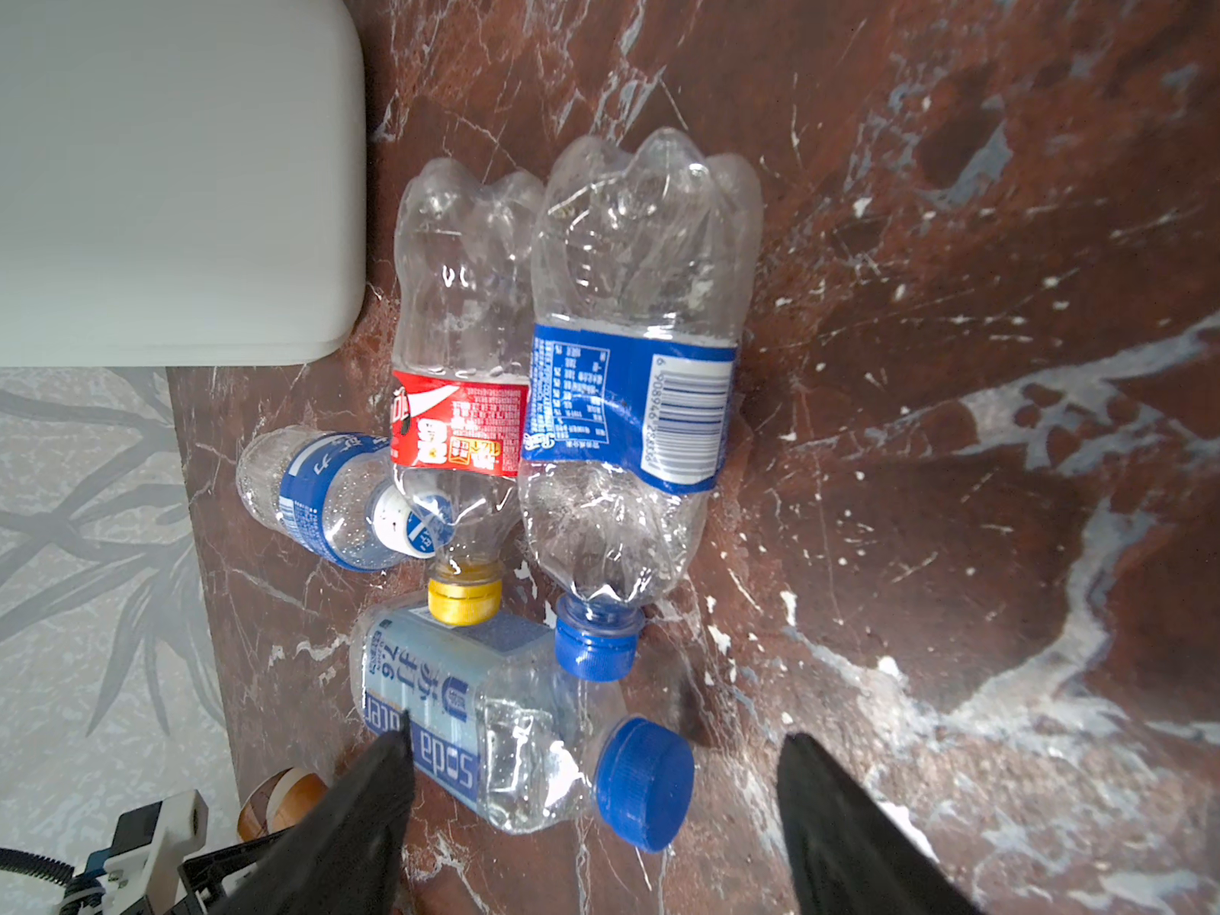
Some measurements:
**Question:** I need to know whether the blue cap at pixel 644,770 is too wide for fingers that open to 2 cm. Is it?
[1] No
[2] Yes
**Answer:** 2

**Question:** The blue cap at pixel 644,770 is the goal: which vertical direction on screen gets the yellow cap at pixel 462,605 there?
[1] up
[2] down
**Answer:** 2

